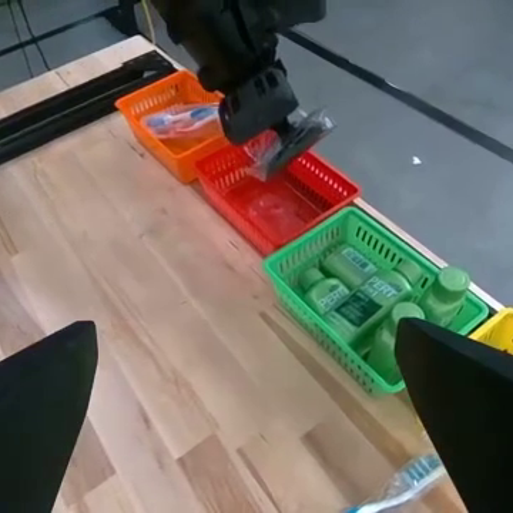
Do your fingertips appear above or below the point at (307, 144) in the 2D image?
Below.
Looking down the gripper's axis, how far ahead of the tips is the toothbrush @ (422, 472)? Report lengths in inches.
~6.3 in.
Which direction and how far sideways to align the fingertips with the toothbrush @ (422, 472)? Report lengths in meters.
Right 0.143 m.
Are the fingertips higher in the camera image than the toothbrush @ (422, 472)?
Yes.
